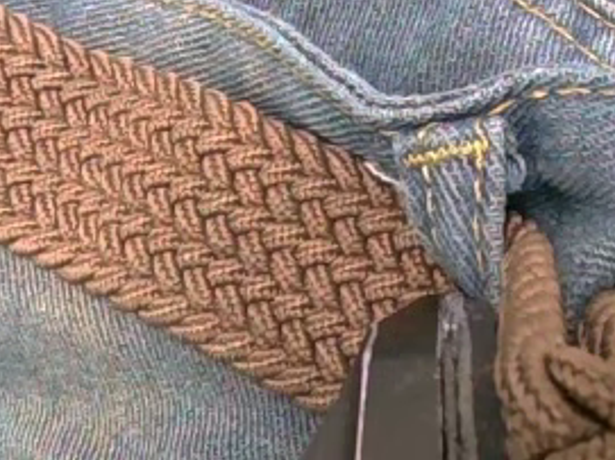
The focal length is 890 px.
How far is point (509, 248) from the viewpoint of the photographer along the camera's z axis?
0.084 m

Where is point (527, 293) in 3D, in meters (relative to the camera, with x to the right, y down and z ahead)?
(0.019, 0.005, 0.075)

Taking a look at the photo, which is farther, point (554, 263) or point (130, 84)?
point (130, 84)

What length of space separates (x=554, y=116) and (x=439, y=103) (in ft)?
0.039

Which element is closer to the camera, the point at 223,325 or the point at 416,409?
the point at 416,409

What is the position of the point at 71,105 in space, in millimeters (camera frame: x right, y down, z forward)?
(-28, -15, 115)

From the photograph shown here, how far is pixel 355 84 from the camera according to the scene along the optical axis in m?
0.099

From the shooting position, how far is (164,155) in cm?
10.8

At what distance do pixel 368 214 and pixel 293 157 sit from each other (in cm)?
1.1

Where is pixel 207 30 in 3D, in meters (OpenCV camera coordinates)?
(-0.011, -0.023, 0.109)

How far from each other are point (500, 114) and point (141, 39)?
4.8 cm

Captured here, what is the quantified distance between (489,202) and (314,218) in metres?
0.023

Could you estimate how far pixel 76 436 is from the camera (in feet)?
0.359

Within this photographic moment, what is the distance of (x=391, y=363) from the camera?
71mm

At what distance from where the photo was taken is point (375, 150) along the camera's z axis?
0.097 metres

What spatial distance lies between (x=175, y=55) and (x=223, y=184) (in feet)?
0.060

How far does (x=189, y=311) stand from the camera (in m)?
0.102

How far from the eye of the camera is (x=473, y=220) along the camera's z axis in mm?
84

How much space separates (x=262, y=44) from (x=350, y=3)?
26 mm

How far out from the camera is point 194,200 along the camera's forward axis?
0.105 meters

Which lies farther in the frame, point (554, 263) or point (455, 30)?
point (455, 30)
